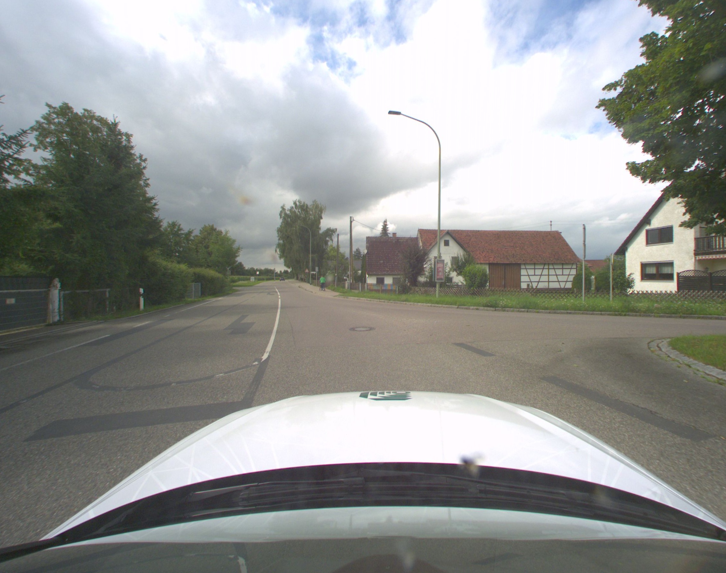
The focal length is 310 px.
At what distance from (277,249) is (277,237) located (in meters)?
2.82

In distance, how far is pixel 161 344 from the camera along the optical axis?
25.4ft

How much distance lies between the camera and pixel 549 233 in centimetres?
4304

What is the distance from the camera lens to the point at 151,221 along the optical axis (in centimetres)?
1815

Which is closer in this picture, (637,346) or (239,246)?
(637,346)

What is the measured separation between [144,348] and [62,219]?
10251 millimetres

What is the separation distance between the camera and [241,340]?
25.9 feet

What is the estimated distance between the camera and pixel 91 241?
44.5 ft

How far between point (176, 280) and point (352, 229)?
19.2m

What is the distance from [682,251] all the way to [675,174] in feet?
78.8

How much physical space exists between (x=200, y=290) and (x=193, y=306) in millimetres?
10293

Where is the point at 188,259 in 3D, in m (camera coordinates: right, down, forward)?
(-21.79, -3.41, 40.57)

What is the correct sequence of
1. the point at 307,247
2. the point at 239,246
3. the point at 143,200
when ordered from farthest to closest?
1. the point at 307,247
2. the point at 239,246
3. the point at 143,200

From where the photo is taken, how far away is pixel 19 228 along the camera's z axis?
9709 mm

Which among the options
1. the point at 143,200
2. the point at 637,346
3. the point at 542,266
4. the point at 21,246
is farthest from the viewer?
the point at 542,266

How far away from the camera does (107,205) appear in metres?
14.2

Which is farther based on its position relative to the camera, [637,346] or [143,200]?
[143,200]

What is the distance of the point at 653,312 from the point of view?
1127 centimetres

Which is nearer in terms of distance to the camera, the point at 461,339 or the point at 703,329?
the point at 461,339

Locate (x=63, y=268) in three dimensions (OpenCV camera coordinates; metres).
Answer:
(-11.61, -0.71, 12.86)

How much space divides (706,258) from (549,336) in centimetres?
2317

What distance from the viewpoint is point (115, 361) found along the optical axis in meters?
6.33

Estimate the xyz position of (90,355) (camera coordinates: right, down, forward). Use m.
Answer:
(-5.72, 1.43, 7.00)
